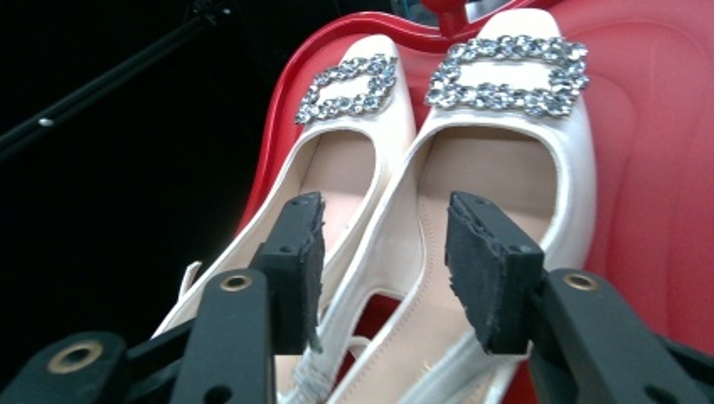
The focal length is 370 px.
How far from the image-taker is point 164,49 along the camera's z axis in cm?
104.1

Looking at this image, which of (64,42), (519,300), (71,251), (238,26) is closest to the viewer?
(519,300)

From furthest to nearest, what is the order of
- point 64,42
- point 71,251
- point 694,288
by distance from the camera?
point 71,251 > point 64,42 > point 694,288

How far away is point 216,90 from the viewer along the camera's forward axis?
1191mm

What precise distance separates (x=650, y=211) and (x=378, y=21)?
191 millimetres

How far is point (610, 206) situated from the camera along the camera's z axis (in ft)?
0.500

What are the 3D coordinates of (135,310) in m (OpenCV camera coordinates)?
(-0.680, 0.334, 1.123)

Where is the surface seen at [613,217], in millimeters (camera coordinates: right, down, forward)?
(108, 6, 151)

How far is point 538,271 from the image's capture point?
0.074 meters

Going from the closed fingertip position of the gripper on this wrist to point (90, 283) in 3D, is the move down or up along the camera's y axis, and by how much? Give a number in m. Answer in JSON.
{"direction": "down", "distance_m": 0.219}

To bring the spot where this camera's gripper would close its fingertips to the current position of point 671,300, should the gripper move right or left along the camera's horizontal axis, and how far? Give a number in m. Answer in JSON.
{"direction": "right", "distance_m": 0.108}

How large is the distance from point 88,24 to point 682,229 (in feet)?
3.925

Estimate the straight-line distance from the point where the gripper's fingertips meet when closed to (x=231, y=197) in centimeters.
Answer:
128.1

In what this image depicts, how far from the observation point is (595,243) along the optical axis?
152 millimetres

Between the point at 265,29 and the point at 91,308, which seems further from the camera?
the point at 265,29

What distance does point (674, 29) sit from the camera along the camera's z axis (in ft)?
0.524

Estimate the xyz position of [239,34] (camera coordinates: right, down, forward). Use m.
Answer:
(-0.378, -0.553, 1.194)

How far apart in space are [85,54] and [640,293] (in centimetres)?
117.9

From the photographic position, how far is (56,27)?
86.4 centimetres

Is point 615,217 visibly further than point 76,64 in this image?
No

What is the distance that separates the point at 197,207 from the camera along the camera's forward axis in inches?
48.06

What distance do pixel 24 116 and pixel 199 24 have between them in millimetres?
524

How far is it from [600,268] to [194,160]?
1.218m

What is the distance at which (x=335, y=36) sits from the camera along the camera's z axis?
0.277 m

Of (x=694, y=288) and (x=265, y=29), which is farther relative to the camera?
(x=265, y=29)

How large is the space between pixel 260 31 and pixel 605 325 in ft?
4.356

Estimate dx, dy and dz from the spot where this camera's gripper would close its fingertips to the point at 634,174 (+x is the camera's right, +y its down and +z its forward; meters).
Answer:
(0.107, -0.020, 0.039)
